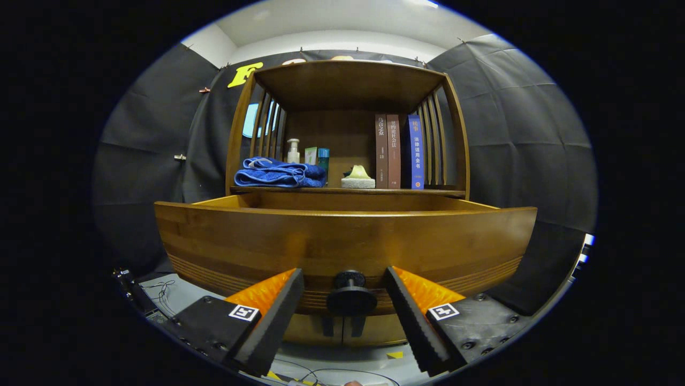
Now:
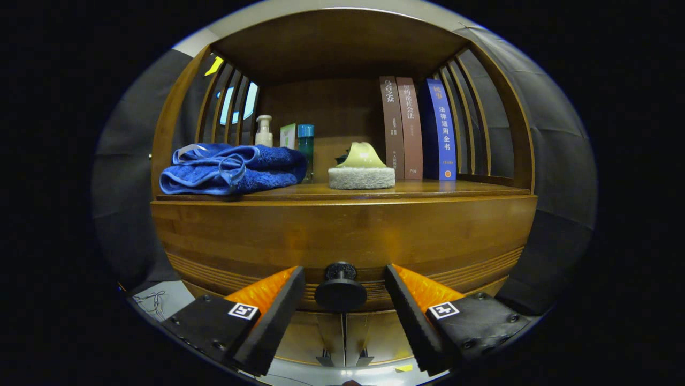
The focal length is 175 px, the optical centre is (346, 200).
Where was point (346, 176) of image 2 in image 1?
[350, 182]
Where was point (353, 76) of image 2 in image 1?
[357, 109]
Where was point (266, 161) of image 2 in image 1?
[309, 173]
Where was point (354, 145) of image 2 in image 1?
[354, 166]
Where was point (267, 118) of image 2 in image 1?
[296, 141]
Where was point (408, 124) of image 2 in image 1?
[392, 151]
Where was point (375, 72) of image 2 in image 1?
[373, 106]
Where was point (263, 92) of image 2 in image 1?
[289, 117]
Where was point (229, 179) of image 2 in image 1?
[296, 179]
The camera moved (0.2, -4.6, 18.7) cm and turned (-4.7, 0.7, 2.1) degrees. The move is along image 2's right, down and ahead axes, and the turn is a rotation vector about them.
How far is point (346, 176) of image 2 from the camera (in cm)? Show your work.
Match in image 1: (350, 182)
Lens distortion: small
Corrected for the turn = (350, 182) rotated by (4.7, -0.7, -2.1) degrees = (347, 167)
Disparity in y = 167 - 176 = -9 px, too small to triangulate
Depth ≈ 17.1 cm
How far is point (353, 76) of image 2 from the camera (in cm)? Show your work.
Match in image 1: (357, 109)
Lens distortion: too large to triangulate
Depth ≈ 40.7 cm
